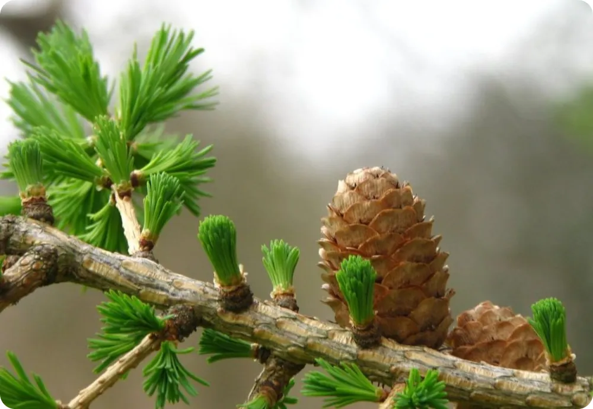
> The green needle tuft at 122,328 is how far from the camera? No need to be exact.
0.14 m.
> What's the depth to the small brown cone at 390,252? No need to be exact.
0.15 m.
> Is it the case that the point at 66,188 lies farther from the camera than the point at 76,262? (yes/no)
Yes.
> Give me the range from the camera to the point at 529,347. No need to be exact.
0.16 m.
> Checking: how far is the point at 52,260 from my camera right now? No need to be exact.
0.15 m.
